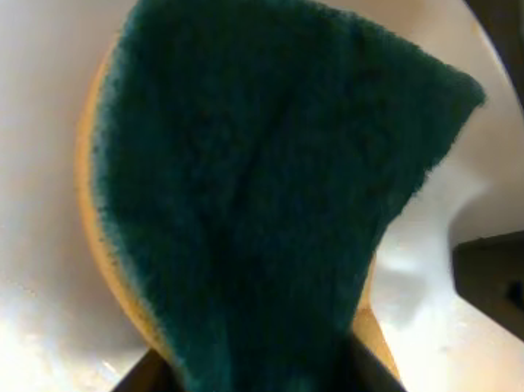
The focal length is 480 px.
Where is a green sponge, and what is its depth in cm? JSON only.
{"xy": [280, 118], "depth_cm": 9.6}
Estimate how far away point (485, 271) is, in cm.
12.0
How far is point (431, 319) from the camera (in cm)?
13.0
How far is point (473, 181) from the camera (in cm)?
12.8
